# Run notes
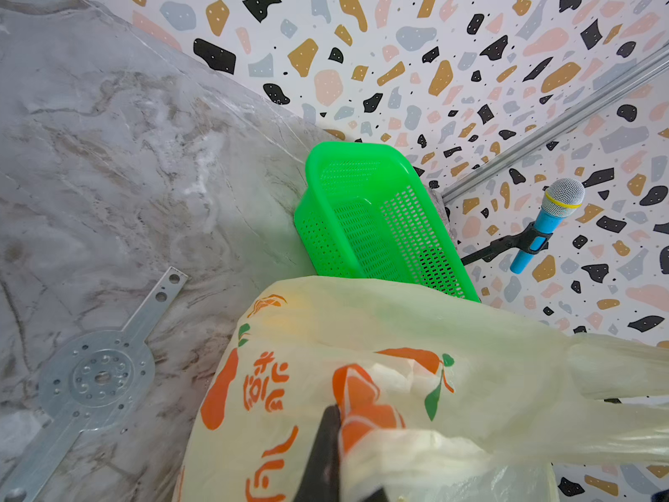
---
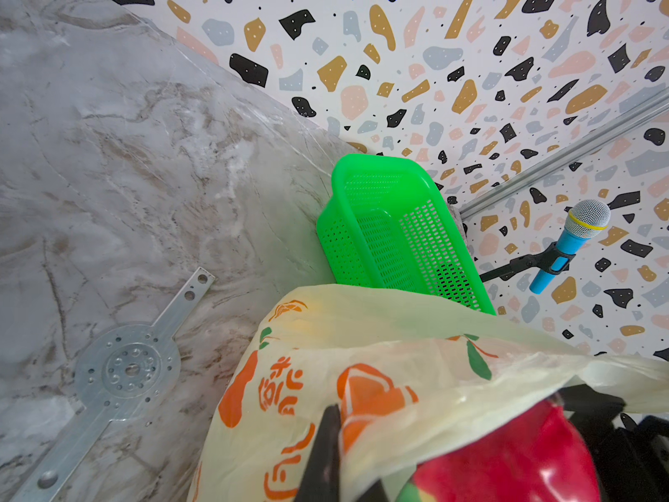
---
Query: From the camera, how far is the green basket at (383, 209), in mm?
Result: Around 532 mm
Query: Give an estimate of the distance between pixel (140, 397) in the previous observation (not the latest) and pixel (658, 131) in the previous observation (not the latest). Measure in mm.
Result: Around 922 mm
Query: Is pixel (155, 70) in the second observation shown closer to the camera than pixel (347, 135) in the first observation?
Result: Yes
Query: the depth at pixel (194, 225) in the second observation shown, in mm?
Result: Around 304 mm
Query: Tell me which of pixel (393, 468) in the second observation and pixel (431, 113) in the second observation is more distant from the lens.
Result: Pixel (431, 113) in the second observation
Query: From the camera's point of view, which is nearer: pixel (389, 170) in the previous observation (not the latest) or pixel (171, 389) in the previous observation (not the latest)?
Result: Pixel (171, 389) in the previous observation (not the latest)
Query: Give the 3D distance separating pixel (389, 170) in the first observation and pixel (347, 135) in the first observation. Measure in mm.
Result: Around 159 mm
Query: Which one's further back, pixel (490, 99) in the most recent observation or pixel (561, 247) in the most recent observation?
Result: Pixel (490, 99) in the most recent observation
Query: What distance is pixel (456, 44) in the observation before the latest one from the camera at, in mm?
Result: Around 471 mm
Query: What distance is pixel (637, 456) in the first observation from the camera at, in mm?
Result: Around 133 mm
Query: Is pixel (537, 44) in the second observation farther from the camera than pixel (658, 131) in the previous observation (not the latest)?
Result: No
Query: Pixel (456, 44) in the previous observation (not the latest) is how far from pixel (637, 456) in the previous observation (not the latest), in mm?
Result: Around 537 mm
